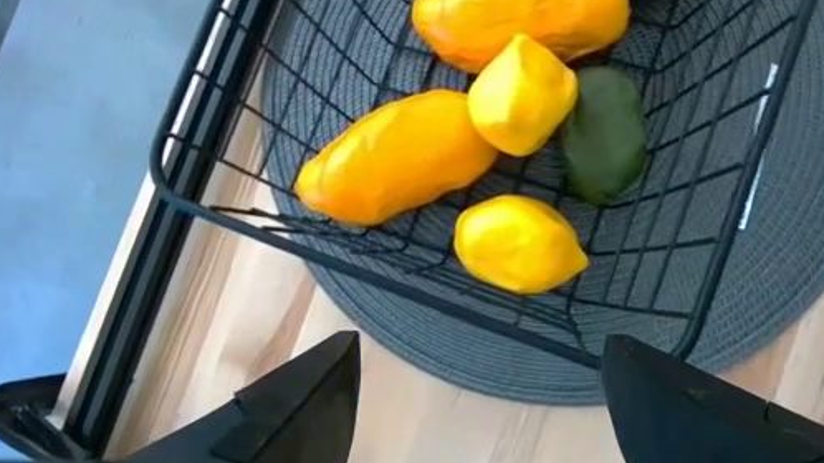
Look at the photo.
(1) how far the basket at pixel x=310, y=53 from gripper fingers
Answer in inches.
Solution: 11.5 inches
(2) You're trying to reach the green fruit at pixel x=603, y=128. Move left or right?
Solution: right
(3) What's the depth to the green fruit at pixel x=603, y=128? Answer in inches.
Solution: 10.4 inches
